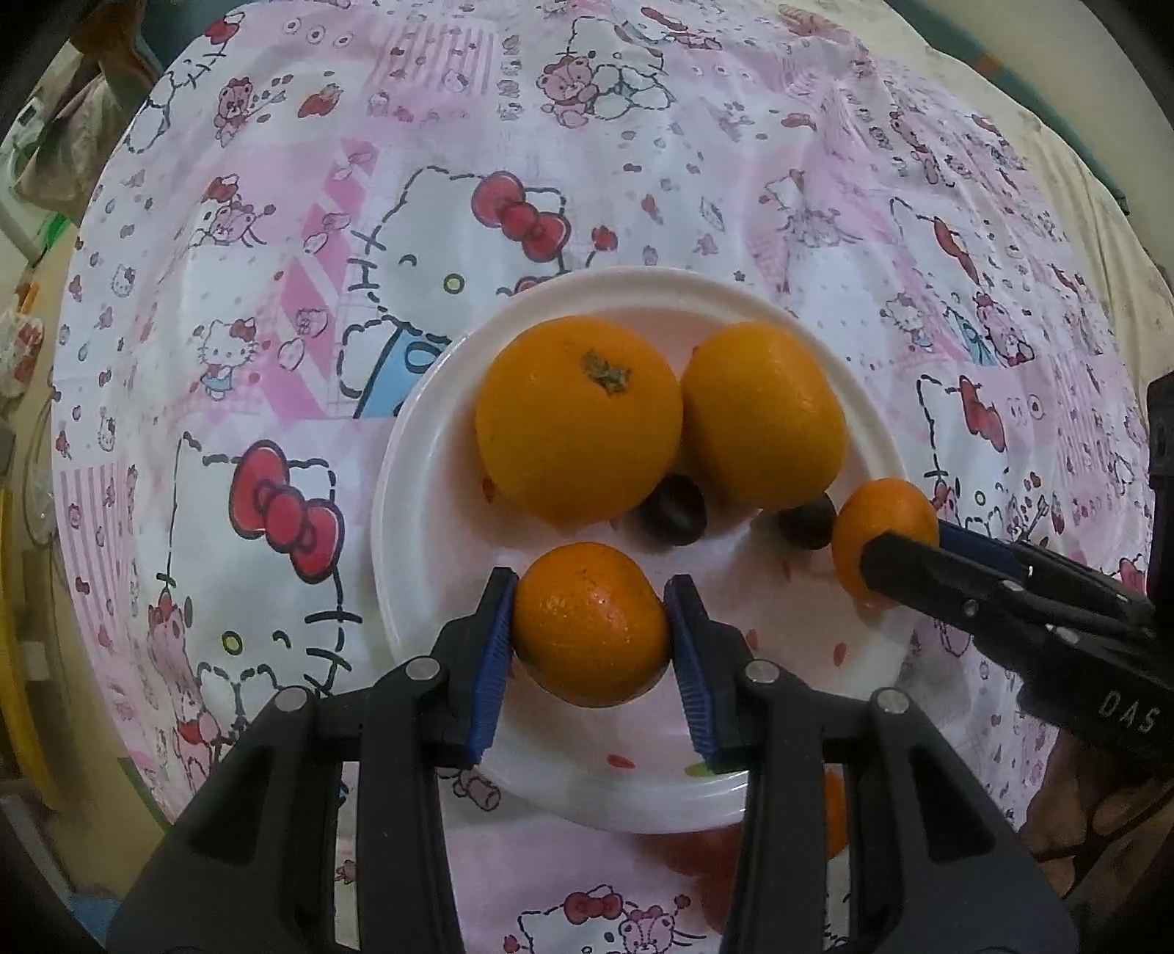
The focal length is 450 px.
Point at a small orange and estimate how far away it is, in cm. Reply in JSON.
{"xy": [591, 624], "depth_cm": 9.4}
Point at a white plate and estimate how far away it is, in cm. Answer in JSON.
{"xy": [426, 529], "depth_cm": 12.8}
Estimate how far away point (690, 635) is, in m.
0.092
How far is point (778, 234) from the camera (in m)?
0.194
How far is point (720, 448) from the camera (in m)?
0.130
